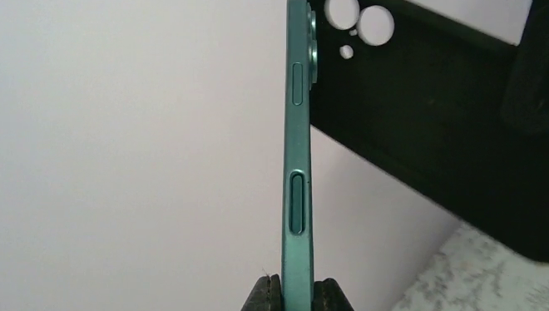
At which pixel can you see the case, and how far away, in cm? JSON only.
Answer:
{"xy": [444, 135], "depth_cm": 15.6}

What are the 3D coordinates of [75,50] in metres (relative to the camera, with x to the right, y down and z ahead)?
(-0.186, -0.098, 0.347)

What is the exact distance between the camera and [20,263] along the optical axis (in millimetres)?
385

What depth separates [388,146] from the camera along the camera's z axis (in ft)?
0.584

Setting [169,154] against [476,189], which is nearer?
[476,189]

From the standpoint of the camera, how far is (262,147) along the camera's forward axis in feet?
1.341

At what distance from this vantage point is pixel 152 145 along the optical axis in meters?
0.382

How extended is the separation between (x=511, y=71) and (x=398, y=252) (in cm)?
40.3

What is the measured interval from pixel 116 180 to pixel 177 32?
0.164 metres

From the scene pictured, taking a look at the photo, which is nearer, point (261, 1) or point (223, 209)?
point (261, 1)

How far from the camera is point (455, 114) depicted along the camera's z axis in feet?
0.482

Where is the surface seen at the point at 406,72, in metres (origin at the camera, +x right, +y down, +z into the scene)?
(0.056, -0.035, 0.151)

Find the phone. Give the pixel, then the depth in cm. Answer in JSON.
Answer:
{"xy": [299, 177], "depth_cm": 9.6}

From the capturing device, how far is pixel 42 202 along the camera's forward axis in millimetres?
374

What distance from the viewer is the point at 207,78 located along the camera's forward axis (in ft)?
1.240

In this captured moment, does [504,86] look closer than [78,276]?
Yes

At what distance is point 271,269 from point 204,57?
0.855ft

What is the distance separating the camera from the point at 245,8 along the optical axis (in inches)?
14.53

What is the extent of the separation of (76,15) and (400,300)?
50.3 centimetres
